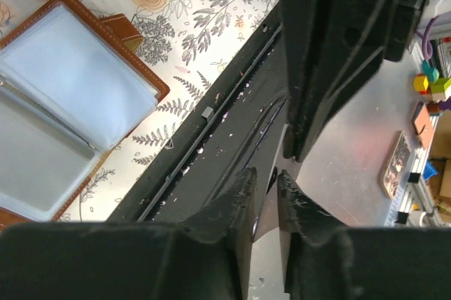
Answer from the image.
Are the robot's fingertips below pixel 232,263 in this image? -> no
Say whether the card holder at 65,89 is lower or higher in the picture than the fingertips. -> higher
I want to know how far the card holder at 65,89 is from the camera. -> ~8.6 in
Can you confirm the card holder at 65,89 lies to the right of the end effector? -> no
